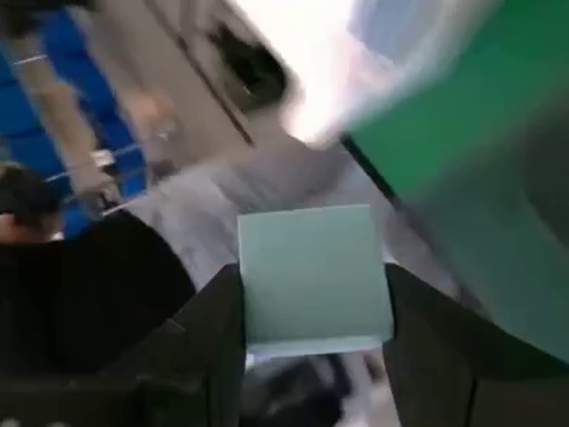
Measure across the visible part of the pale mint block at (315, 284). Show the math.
True span ≈ 3.1 cm
Edge pixels: (310, 210), (321, 352)
Span in the image = √((321 − 310)² + (352 − 210)²) = 142 px
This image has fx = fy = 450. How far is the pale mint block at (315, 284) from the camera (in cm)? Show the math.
Depth = focal length × true span ÷ span in the image = 450 × 3.1 ÷ 142 = 9.8 cm
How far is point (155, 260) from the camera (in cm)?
60.6
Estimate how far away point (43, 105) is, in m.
2.41
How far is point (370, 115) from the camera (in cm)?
29.2
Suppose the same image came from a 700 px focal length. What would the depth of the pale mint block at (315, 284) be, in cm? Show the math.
Depth = focal length × true span ÷ span in the image = 700 × 3.1 ÷ 142 = 15.3 cm
